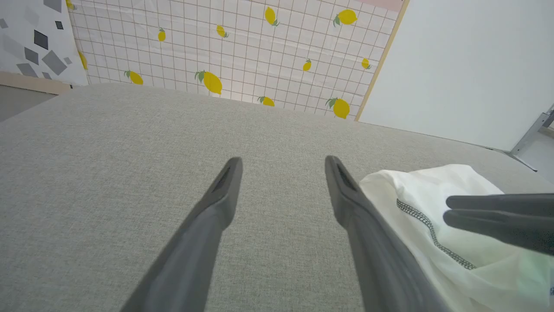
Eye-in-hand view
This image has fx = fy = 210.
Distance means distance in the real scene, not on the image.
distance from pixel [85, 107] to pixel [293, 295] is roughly 411 mm
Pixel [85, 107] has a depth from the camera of 337 mm.
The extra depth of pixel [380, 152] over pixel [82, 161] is 130 mm.
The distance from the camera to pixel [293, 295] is 170 mm.
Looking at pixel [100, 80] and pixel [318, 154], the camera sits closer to pixel [318, 154].
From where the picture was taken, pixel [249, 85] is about 946 mm away.
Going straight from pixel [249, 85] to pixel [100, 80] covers 696 mm.
